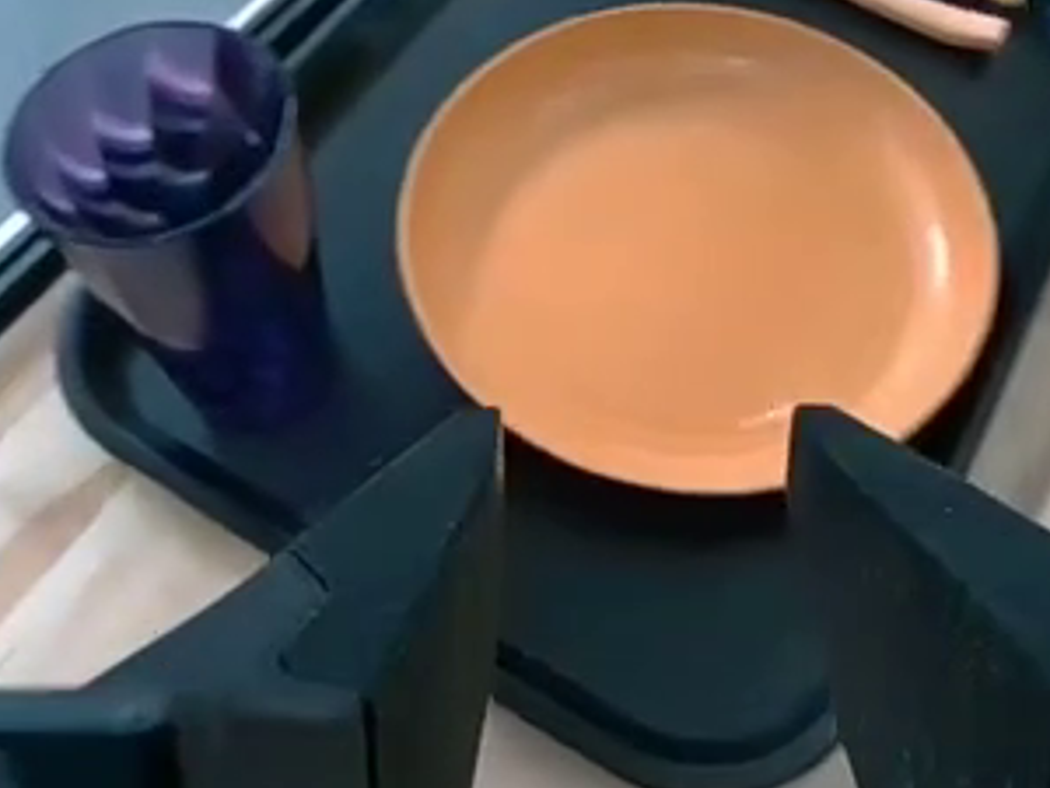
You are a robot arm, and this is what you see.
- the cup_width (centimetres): 7.8
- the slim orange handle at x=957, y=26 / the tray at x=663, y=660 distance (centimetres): 35.2
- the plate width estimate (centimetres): 25.3
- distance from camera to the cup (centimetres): 38.3
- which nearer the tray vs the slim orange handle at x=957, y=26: tray
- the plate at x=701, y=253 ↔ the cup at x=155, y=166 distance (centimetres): 24.1
